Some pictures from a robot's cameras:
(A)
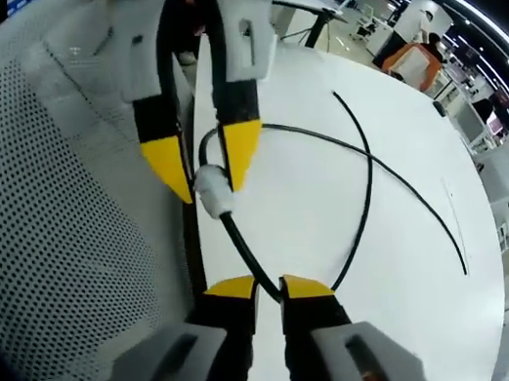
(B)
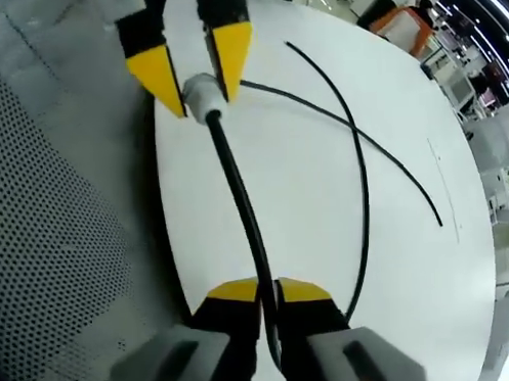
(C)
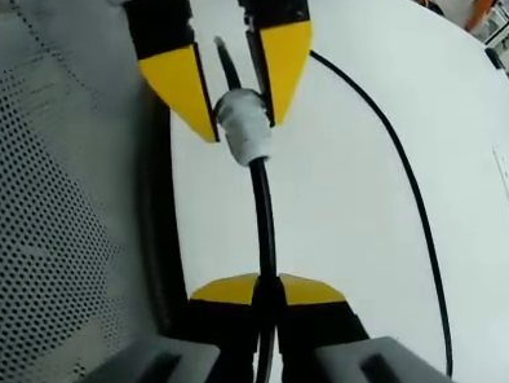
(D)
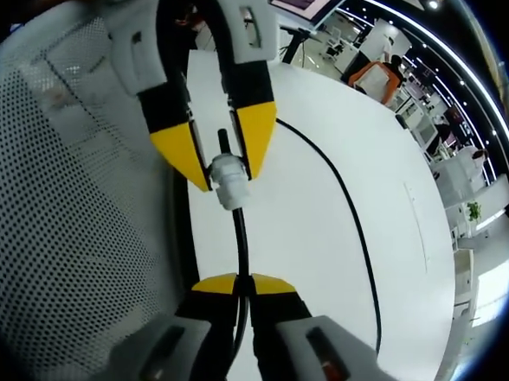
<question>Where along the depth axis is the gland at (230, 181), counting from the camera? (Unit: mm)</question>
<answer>About 96 mm</answer>
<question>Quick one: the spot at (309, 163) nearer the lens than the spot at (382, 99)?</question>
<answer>Yes</answer>
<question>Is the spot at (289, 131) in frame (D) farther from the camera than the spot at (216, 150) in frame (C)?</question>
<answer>Yes</answer>
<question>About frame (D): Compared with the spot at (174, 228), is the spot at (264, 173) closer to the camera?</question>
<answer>No</answer>
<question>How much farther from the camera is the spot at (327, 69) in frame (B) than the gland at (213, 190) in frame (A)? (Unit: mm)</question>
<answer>206 mm</answer>
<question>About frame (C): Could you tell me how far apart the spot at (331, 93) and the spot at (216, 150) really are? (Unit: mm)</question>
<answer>About 148 mm</answer>
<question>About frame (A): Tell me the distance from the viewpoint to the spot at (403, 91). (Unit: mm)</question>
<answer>About 541 mm</answer>
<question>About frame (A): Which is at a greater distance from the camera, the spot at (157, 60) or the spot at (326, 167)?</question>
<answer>The spot at (326, 167)</answer>
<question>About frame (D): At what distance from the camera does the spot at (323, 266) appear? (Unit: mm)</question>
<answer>About 217 mm</answer>
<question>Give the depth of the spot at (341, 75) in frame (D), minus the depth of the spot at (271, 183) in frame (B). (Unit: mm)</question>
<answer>2743 mm</answer>
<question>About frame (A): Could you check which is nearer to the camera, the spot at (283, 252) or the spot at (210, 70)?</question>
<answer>The spot at (283, 252)</answer>
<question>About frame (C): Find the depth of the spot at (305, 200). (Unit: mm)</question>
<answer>About 229 mm</answer>
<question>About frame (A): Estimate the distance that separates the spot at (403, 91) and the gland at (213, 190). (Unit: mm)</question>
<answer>About 793 mm</answer>
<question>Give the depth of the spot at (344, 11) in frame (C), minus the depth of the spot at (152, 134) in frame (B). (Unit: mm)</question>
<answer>149 mm</answer>
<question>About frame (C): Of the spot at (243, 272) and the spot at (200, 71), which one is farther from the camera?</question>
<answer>The spot at (243, 272)</answer>
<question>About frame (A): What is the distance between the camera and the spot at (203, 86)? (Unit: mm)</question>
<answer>About 291 mm</answer>
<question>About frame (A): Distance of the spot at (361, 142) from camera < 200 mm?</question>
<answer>No</answer>
